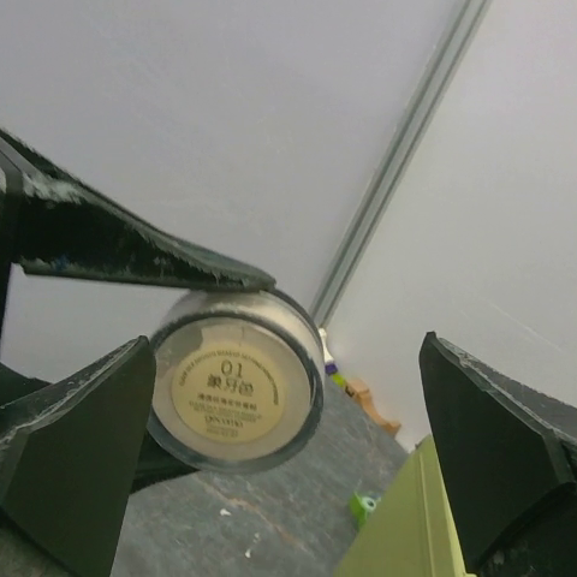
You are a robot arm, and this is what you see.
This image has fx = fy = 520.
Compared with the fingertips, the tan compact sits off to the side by sixteen millimetres left.
